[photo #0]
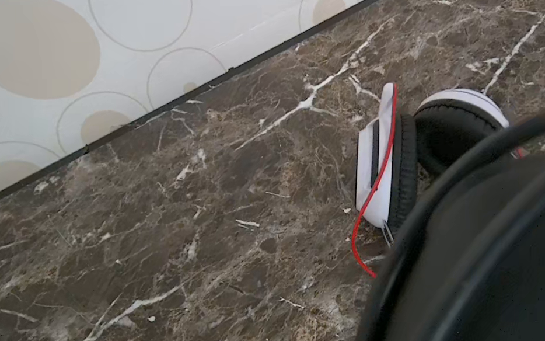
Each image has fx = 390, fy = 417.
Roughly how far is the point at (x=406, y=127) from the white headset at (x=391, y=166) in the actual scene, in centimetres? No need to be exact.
4 cm
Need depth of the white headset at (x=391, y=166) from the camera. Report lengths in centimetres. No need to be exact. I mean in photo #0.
31 cm
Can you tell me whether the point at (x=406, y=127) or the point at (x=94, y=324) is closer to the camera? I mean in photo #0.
the point at (x=406, y=127)
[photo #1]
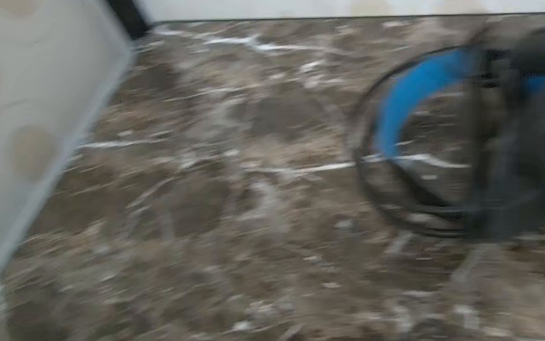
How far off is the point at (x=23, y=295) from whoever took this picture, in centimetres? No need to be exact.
36 cm
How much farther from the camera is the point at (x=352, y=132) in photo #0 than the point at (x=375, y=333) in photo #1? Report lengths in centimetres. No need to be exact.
20 cm
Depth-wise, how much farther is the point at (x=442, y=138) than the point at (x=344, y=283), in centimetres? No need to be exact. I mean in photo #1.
5 cm
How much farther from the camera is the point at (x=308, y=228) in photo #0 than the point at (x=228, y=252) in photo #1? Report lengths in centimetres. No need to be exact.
7 cm
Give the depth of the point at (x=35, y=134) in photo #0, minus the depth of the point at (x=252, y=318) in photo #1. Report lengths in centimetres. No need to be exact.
24 cm
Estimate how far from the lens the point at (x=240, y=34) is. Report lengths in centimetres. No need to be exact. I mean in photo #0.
56 cm
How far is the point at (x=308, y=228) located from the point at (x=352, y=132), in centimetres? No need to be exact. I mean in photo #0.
12 cm
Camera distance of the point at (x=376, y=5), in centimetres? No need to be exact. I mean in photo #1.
50 cm
